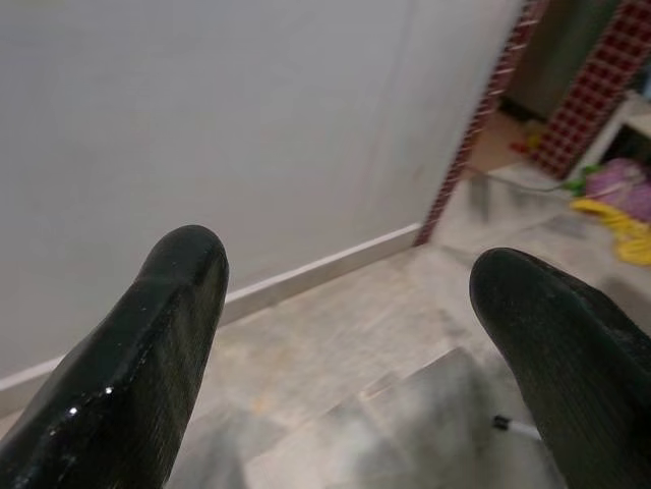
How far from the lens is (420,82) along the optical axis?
2.745ft

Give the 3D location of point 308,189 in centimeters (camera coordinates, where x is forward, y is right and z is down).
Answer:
(83.1, -4.3, -11.1)

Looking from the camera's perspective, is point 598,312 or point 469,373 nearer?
point 598,312

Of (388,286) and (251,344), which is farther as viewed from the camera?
(388,286)

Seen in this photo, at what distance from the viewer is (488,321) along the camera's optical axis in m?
0.10

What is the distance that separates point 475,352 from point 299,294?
0.46m

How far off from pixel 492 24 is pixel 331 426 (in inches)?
35.24

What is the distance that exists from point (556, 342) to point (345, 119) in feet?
2.46

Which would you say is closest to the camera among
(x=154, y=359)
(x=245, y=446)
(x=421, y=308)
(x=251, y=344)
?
(x=154, y=359)

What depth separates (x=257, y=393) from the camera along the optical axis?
83.6 cm

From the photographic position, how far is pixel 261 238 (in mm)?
835

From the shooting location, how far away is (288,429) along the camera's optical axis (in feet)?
2.64

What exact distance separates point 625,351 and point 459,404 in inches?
37.19

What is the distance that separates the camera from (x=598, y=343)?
0.06m

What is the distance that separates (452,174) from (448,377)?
51.7cm

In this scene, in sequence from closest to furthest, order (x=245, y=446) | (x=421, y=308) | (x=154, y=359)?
1. (x=154, y=359)
2. (x=245, y=446)
3. (x=421, y=308)

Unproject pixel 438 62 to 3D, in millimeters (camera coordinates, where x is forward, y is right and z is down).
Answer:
(835, 222, -371)

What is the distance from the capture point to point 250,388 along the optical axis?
0.84 m

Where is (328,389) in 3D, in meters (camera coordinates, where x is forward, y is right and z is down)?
(0.873, -0.004, 0.307)

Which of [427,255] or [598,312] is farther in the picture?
[427,255]

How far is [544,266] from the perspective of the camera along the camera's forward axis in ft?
0.28

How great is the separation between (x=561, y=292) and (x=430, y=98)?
2.917 ft

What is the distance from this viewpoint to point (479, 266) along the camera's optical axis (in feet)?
0.34
